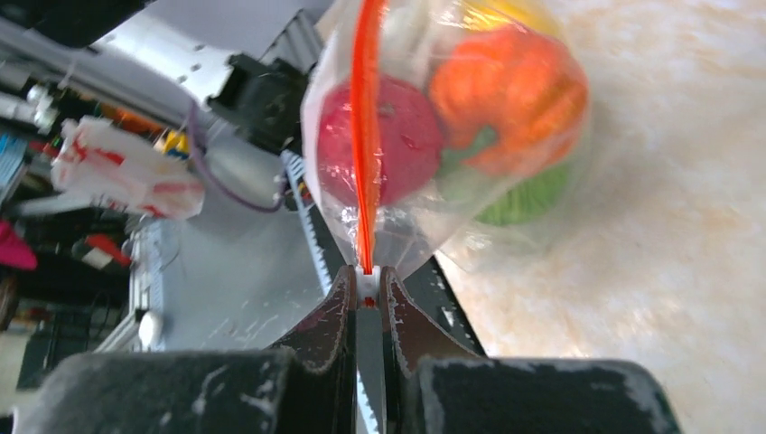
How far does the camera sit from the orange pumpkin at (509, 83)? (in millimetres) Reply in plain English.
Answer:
The distance between the lens and the orange pumpkin at (509, 83) is 182 mm.
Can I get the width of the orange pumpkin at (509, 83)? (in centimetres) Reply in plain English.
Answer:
The estimated width of the orange pumpkin at (509, 83) is 7.0 cm.
